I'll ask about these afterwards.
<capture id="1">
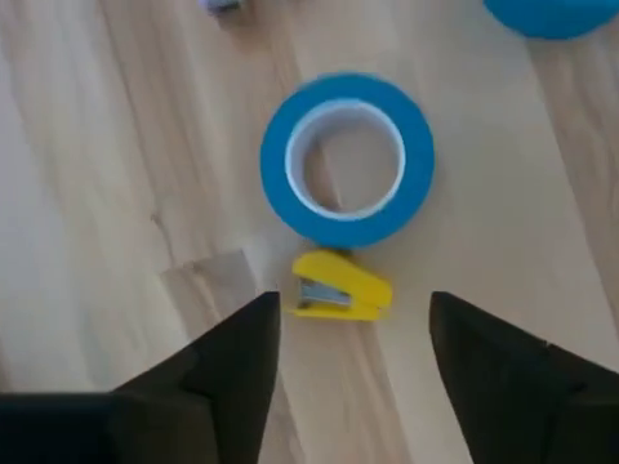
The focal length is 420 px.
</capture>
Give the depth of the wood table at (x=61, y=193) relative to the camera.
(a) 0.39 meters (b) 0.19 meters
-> (b) 0.19 meters
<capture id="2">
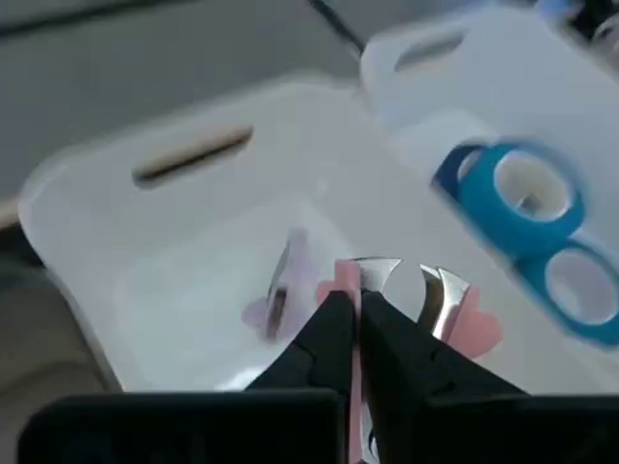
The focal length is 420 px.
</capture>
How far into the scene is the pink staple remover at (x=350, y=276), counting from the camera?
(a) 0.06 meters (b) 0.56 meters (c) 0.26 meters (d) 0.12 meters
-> (d) 0.12 meters
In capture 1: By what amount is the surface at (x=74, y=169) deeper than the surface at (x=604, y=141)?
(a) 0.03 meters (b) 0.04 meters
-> (b) 0.04 meters
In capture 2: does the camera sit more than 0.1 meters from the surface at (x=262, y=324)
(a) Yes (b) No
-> (a) Yes
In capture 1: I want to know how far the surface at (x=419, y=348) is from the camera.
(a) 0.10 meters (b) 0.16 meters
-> (b) 0.16 meters
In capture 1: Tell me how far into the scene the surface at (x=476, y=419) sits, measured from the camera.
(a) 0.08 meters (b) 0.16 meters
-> (a) 0.08 meters
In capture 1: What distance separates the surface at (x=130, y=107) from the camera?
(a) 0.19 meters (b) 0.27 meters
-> (a) 0.19 meters
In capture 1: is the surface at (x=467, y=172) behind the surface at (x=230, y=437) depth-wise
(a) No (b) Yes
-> (b) Yes
